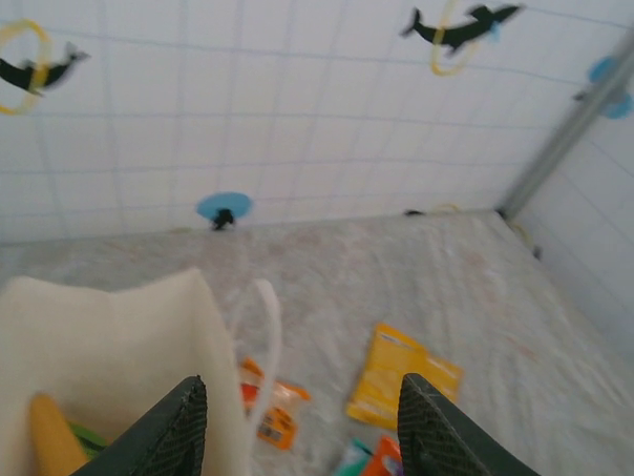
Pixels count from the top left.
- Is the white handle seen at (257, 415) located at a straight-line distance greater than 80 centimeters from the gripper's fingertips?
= no
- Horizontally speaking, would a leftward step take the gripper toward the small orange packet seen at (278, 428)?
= yes
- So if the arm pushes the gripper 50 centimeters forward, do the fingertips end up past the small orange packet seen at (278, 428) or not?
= yes
